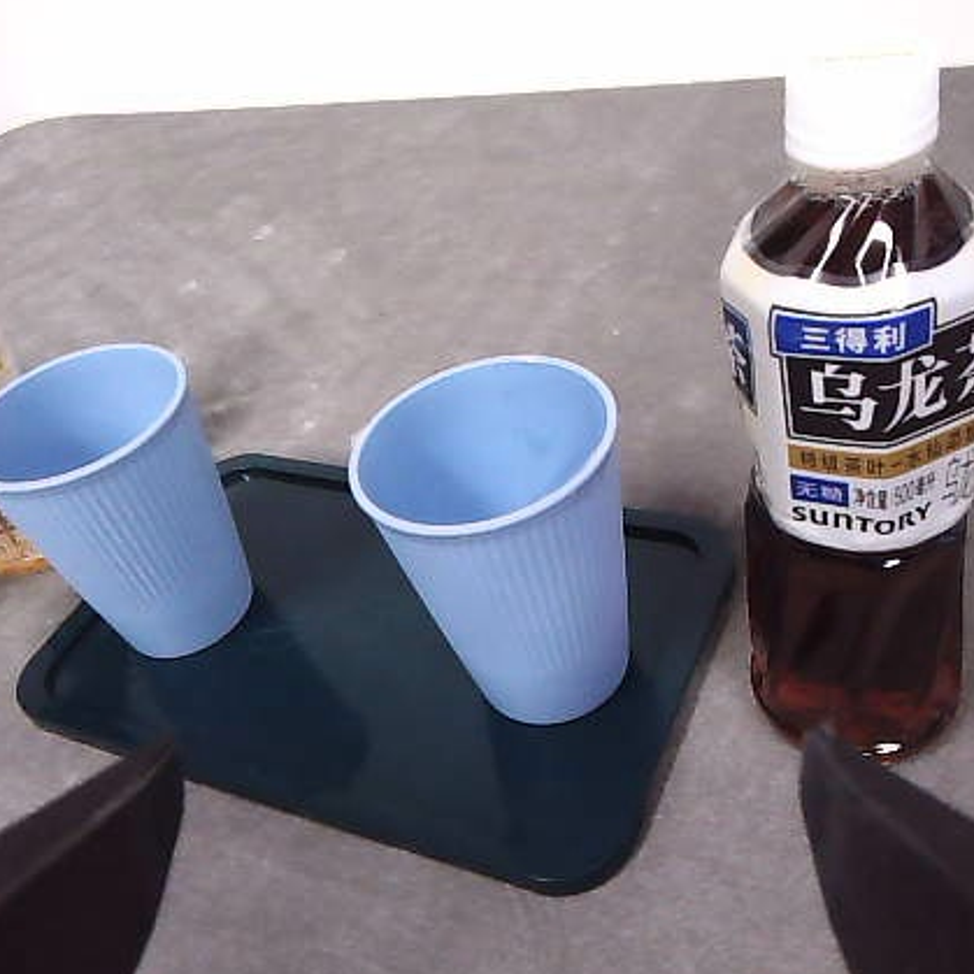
1. Compared with the bottle at <856, 275>, does the cup need the focus ring turned more toward minimum focus?
no
2. To swap the places of the cup and the bottle at <856, 275>, which way in the image must the cup move, right or left?
right
3. When the cup is pulled away from the bottle at <856, 275>, which side of the cup goes first, left or right?
left
4. Pulled directly away from the camera, would the bottle at <856, 275> lead the way ahead of the cup?
no
